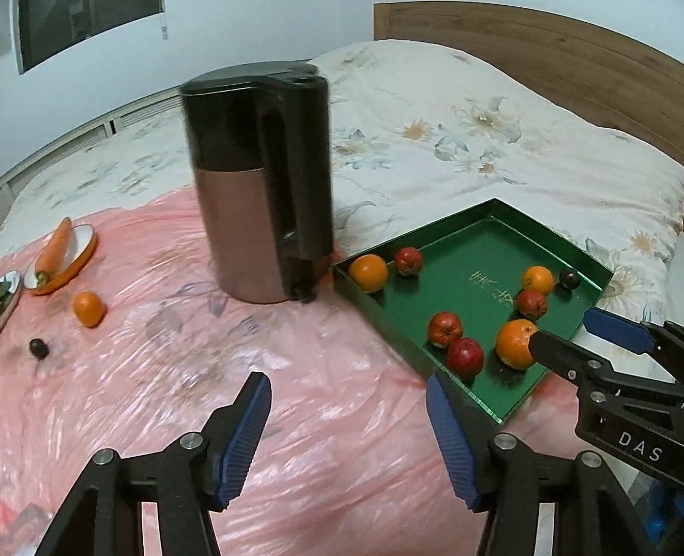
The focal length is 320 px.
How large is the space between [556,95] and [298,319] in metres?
1.19

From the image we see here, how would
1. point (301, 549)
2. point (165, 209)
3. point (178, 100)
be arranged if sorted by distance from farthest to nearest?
point (178, 100), point (165, 209), point (301, 549)

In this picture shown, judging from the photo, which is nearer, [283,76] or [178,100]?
[283,76]

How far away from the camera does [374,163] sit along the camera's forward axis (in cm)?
57.4

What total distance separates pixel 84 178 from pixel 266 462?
3.218 ft

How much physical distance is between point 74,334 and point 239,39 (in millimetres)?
1924

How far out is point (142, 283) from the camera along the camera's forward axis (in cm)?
34.8

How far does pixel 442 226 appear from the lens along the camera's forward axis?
0.40m

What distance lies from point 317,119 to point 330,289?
193mm

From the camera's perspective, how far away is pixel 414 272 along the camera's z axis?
0.34 m

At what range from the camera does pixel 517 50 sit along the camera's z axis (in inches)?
33.52

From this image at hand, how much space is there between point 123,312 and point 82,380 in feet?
0.33

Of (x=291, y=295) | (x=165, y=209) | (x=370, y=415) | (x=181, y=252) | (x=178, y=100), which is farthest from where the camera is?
(x=178, y=100)

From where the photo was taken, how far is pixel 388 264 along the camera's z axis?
0.36 m

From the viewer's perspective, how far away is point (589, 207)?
455mm

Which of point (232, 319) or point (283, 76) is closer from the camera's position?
point (283, 76)

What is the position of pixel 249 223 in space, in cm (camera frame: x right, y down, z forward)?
(-8.4, -5.0, 28.1)

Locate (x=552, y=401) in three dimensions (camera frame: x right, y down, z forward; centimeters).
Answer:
(18.0, 10.2, 21.1)

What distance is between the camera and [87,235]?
0.42 meters

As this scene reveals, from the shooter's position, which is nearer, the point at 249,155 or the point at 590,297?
the point at 249,155

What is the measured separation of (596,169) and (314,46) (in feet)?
6.28

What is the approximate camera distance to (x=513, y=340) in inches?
9.35

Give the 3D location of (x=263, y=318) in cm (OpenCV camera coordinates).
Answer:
(-8.0, 4.0, 31.4)
